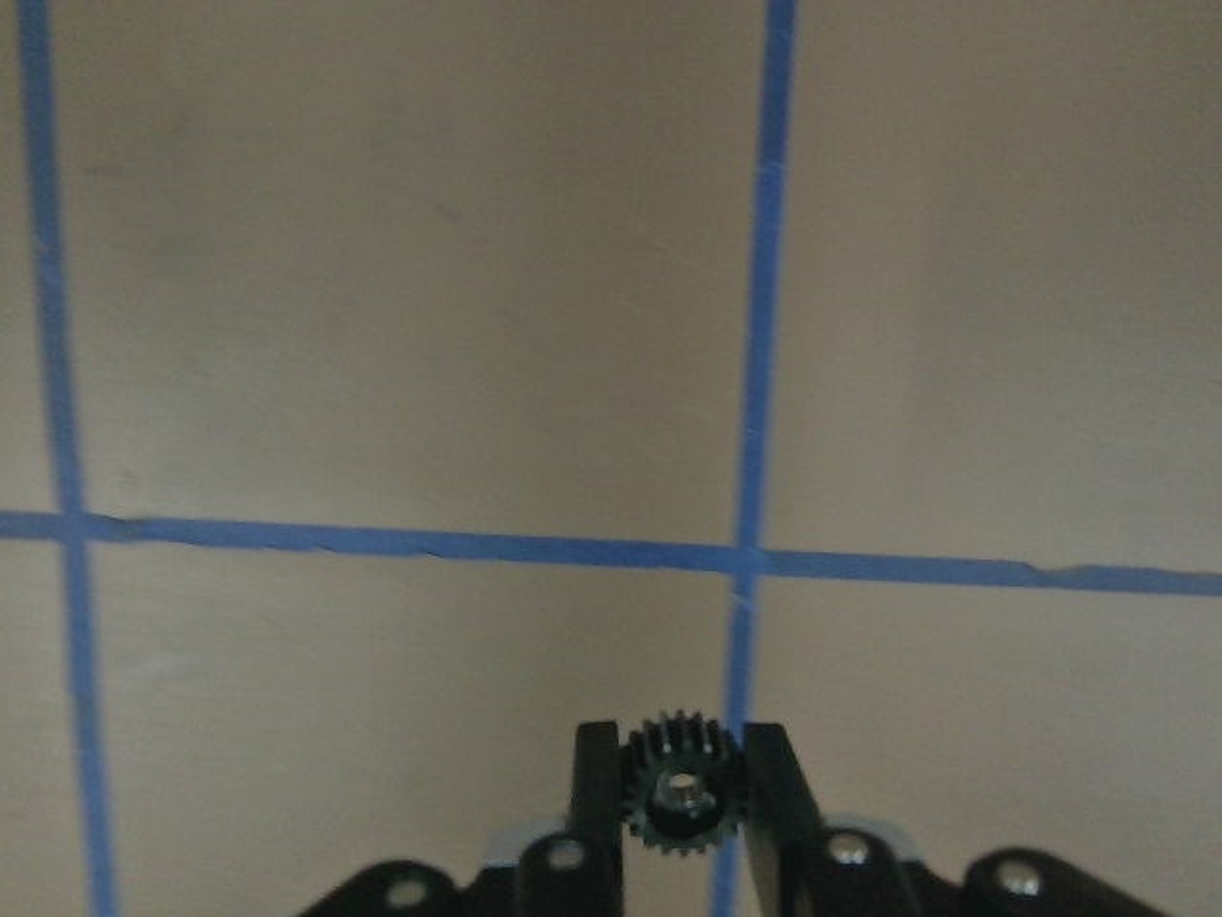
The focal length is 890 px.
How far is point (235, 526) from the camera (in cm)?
31.3
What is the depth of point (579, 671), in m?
0.33
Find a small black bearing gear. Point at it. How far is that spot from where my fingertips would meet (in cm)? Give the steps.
Where the fingertips would meet: at (680, 778), depth ≈ 16.0 cm
Small black bearing gear: at (684, 784), depth ≈ 15.4 cm
Forward = object depth - fingertip depth = 15.4 - 16.0 = -0.6 cm
Right of the fingertips ≈ 0.0 cm
Down from the fingertips ≈ -0.1 cm
Total distance = √(forward² + right² + down²) = √((-0.6)² + 0.0² + (-0.1)²) = 0.6 cm
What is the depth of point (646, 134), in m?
0.29
